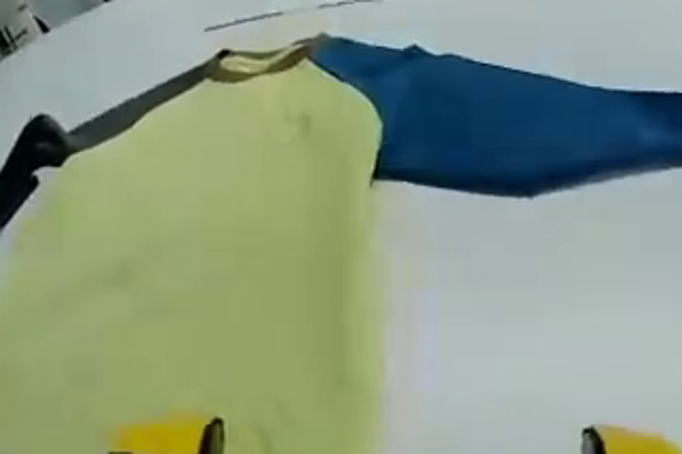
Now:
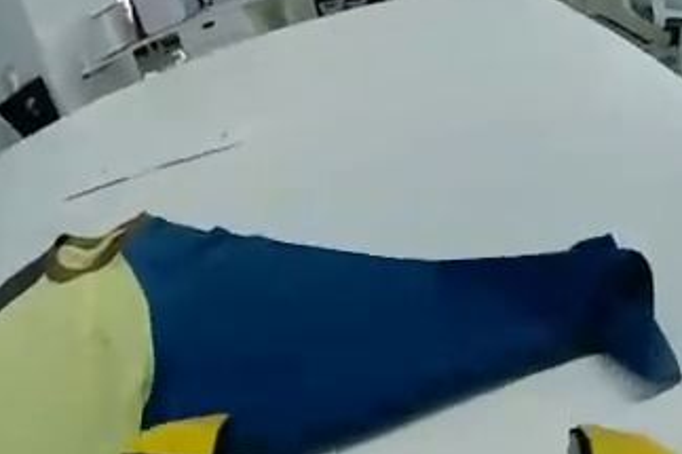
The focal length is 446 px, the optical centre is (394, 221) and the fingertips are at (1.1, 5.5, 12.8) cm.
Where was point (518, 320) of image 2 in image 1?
[665, 134]
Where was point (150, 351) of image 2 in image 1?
[376, 122]
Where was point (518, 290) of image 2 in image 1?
[667, 116]
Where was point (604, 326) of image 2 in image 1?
out of view
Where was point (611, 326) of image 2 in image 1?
out of view
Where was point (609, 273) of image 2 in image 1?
out of view
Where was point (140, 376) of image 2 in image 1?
[368, 138]
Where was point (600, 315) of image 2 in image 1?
out of view
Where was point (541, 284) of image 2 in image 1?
out of view
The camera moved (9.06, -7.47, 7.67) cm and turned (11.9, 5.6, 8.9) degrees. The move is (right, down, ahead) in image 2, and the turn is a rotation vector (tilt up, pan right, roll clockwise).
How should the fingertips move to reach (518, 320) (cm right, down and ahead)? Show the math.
Same point in image 1: (665, 134)
Lens distortion: too large to triangulate
Estimated depth ≈ 19.4 cm
Right of the camera ≈ 5.6 cm
Down from the camera ≈ 4.5 cm
Offset = (right, down, depth) − fingertips = (5.6, 4.5, 19.4) − (1.1, 5.5, 12.8) = (4.5, -1.0, 6.6) cm
Between the fingers? no
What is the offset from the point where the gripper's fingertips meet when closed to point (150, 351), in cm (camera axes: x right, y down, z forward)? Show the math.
Same point in image 1: (376, 122)
Lens distortion: too large to triangulate
Estimated depth ≈ 22.4 cm
Right of the camera ≈ -14.2 cm
Down from the camera ≈ 7.6 cm
Offset = (right, down, depth) − fingertips = (-14.2, 7.6, 22.4) − (1.1, 5.5, 12.8) = (-15.3, 2.1, 9.6) cm
Between the fingers? no
